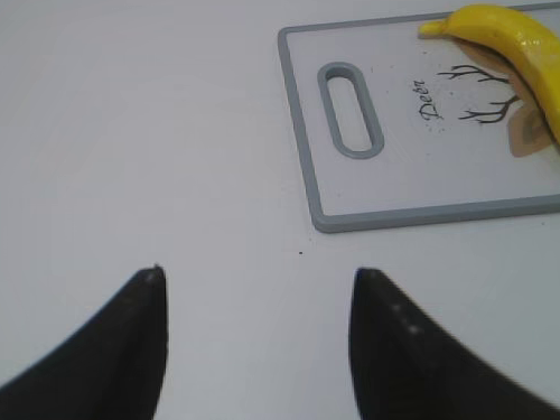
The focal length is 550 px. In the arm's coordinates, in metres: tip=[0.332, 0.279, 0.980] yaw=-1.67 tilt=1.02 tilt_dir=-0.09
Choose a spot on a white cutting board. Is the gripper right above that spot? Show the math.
White cutting board: pixel (445, 166)
Spot straight below the gripper: below the picture
Gap right in the picture ~ 0.142 m
Gap up in the picture ~ 0.209 m
Picture right, in the arm's axes = (cos(yaw), sin(yaw)) = (cos(-1.67), sin(-1.67)) = (-0.099, -0.995)
Picture up, in the arm's axes = (-sin(yaw), cos(yaw)) = (0.995, -0.099)
Move = gap right * picture right + gap up * picture up = 0.142 * (-0.099, -0.995) + 0.209 * (0.995, -0.099) = (0.194, -0.162) m
New position = tip + move = (0.332, 0.279) + (0.194, -0.162) = (0.526, 0.117) m
Distance to move = sqrt(0.194**2 + (-0.162)**2) = 0.253 m
Lined up (within 0.02 m)? 0.253 >= 0.02, so no
